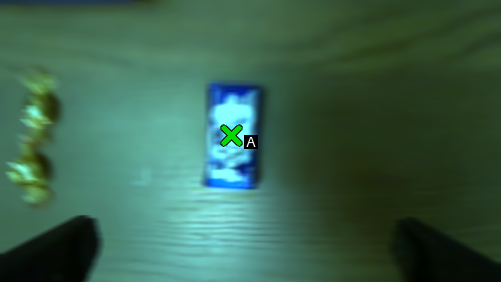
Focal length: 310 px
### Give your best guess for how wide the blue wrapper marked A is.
roughly 37 millimetres

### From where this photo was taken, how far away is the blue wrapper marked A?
roughly 223 millimetres

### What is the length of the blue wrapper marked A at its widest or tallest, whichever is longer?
roughly 76 millimetres

